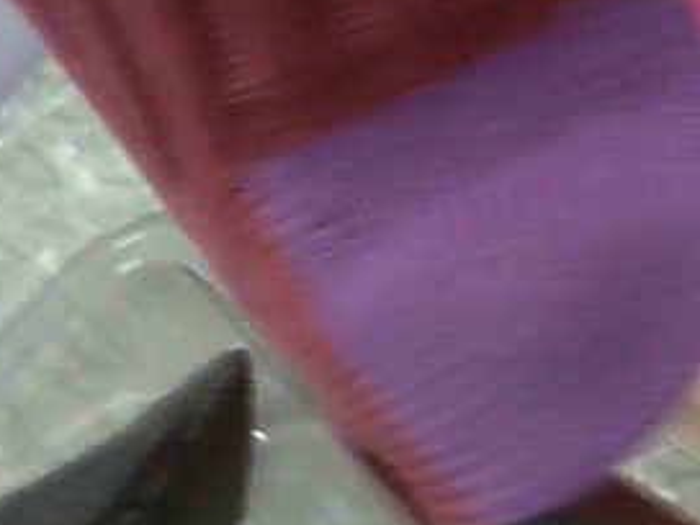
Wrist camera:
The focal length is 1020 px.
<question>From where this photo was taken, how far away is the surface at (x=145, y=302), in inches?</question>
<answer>17.9 inches</answer>
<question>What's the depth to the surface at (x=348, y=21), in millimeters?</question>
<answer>85 millimeters</answer>
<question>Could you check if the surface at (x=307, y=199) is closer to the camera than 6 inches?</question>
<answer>yes</answer>
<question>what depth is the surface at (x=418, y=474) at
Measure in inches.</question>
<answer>3.7 inches</answer>
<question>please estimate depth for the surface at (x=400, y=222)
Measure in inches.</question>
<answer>3.5 inches</answer>
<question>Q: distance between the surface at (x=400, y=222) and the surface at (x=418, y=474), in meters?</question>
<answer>0.024 meters</answer>
